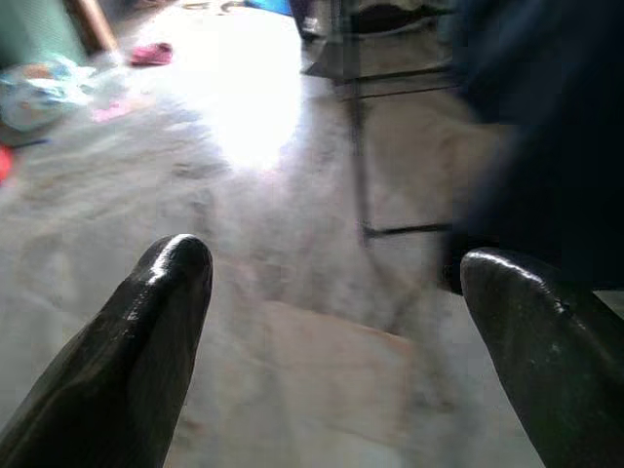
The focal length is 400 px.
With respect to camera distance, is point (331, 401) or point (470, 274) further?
point (331, 401)

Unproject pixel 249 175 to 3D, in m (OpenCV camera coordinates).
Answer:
(-0.208, -0.182, 1.214)

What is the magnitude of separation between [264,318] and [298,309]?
3.07 inches

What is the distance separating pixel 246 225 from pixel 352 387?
0.50m

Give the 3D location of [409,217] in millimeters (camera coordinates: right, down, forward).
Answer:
(243, -43, 1034)

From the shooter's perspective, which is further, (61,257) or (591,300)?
(61,257)

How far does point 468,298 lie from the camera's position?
100 mm

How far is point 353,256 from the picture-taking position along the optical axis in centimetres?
96.3

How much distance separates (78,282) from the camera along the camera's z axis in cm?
97.8

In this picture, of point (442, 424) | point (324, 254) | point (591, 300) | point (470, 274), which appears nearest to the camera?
point (591, 300)

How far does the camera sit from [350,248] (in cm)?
98.2

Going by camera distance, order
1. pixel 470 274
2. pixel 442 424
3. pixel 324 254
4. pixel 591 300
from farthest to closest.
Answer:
pixel 324 254, pixel 442 424, pixel 470 274, pixel 591 300

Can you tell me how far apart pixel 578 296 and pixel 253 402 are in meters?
0.80

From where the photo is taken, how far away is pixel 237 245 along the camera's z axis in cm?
102.0

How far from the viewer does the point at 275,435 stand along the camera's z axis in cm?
74.6

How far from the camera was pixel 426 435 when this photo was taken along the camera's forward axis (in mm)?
734

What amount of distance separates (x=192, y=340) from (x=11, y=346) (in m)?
1.04

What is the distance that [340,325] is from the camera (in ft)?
2.82

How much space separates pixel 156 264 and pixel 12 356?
1.03 m

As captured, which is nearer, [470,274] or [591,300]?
[591,300]

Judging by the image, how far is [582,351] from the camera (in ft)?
0.20

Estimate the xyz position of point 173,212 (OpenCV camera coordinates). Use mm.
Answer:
(-410, -63, 1128)

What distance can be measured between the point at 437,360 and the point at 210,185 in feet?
2.62
